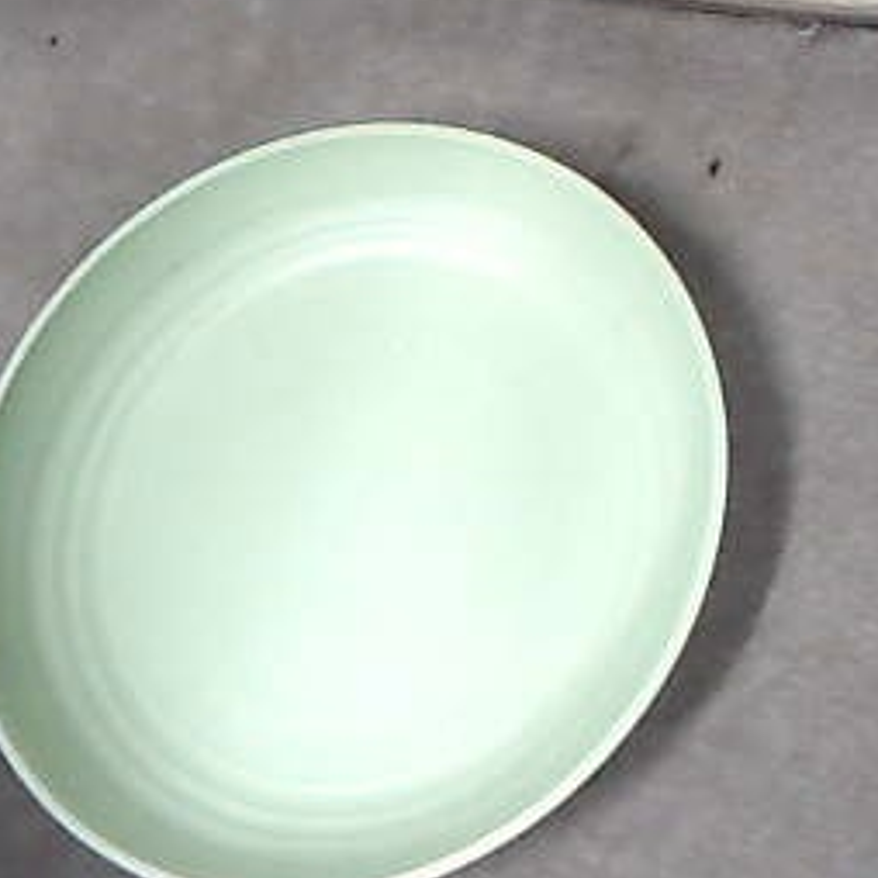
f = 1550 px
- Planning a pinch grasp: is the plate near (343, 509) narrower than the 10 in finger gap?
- Yes
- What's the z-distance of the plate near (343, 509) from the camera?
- Roughly 15.3 in.
